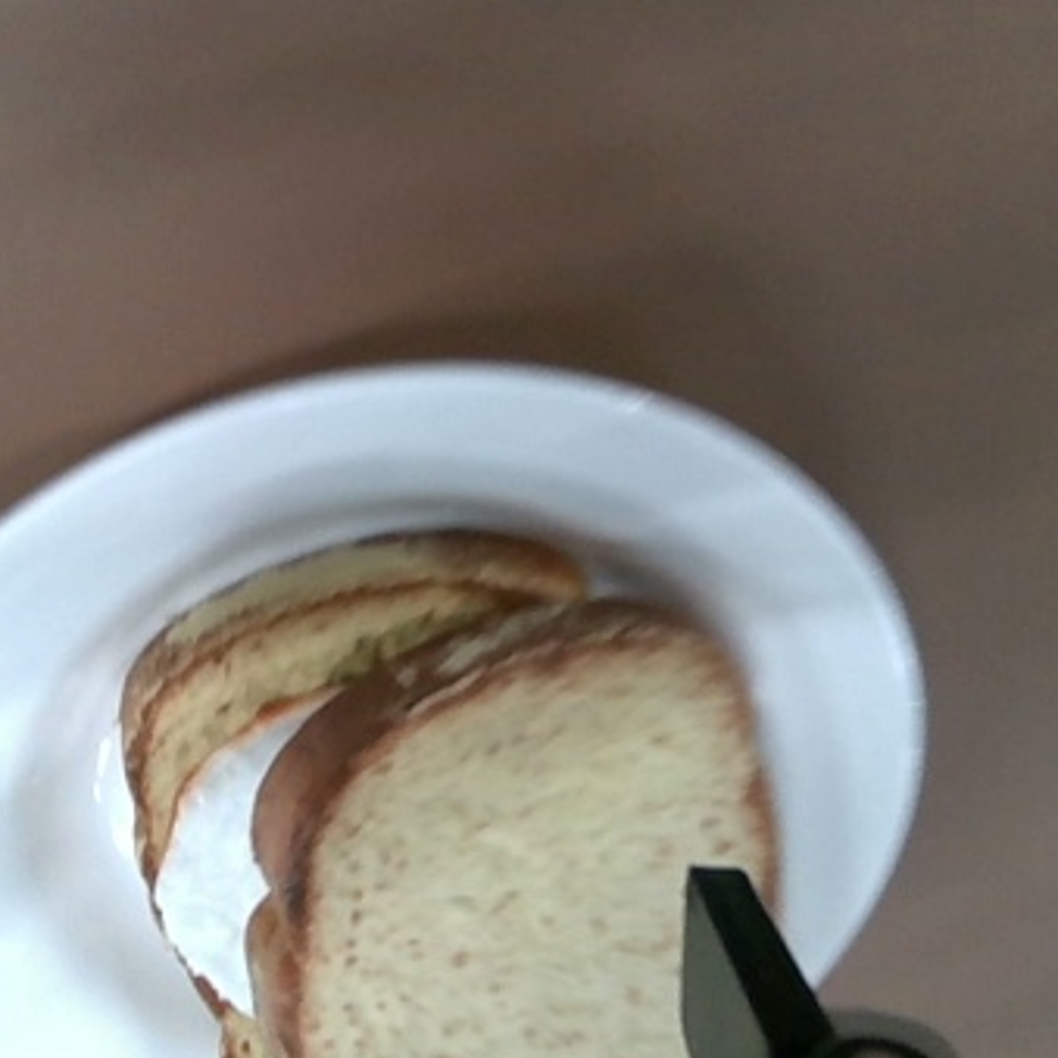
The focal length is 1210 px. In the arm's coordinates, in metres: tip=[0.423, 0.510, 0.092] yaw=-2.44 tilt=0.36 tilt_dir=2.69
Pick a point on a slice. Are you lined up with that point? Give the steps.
Slice: pixel (479, 859)
Going straight down, the gripper lands at: (297, 594)
Gap right in the image ≈ 0.029 m
Gap up in the image ≈ -0.042 m
Image right, in the arm's axes = (cos(yaw), sin(yaw)) = (cos(-2.44), sin(-2.44)) = (-0.764, -0.645)
Image up, in the arm's axes = (-sin(yaw), cos(yaw)) = (0.645, -0.764)
Move = gap right × image right + gap up × image up = 0.029 × (-0.764, -0.645) + (-0.042) × (0.645, -0.764) = (-0.049, 0.013) m
Target = tip + move = (0.423, 0.510) + (-0.049, 0.013) = (0.374, 0.523) m
Length of the move = √((-0.049)² + 0.013²) = 0.051 m
Lined up (within 0.02 m)? 0.051 ≥ 0.02, so no
